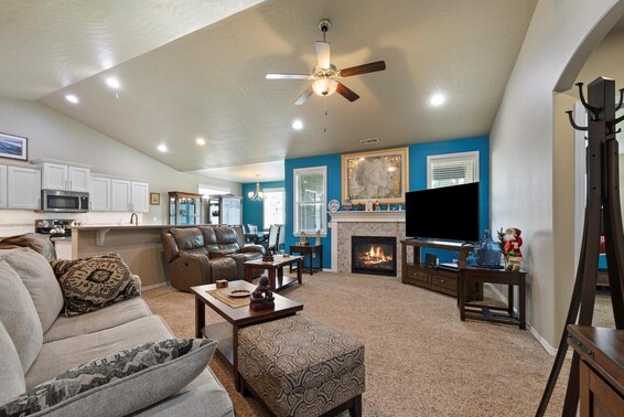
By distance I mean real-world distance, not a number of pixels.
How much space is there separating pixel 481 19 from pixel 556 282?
257 cm

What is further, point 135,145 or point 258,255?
point 135,145

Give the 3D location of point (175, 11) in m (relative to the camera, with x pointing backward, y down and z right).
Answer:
(-2.45, -1.76, -1.23)

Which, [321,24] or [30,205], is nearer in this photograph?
[321,24]

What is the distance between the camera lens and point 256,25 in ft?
10.0

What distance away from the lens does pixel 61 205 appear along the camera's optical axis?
5029mm

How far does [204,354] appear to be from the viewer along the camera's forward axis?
2.54ft

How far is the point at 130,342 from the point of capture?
52.9 inches

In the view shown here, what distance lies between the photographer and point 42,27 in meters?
2.60

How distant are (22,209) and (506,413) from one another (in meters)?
7.06

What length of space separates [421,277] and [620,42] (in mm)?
3177

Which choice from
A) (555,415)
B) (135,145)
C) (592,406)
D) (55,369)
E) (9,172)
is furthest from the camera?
(135,145)

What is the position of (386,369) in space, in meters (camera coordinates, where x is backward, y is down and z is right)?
(-1.99, 1.17, 0.53)

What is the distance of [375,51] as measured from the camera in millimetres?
3335

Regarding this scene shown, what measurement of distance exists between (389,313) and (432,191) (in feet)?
6.78

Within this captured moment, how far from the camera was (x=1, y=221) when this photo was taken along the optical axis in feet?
14.6

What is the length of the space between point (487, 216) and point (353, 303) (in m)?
3.00

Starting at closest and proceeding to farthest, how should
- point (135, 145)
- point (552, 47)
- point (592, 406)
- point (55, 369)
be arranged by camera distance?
point (592, 406)
point (55, 369)
point (552, 47)
point (135, 145)

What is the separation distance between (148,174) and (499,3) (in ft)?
24.5

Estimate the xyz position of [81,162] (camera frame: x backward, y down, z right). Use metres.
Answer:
(-5.66, -0.97, -4.97)

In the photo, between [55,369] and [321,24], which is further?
[321,24]

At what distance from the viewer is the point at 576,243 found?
2264 mm

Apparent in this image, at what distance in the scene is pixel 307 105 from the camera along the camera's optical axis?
4.47m
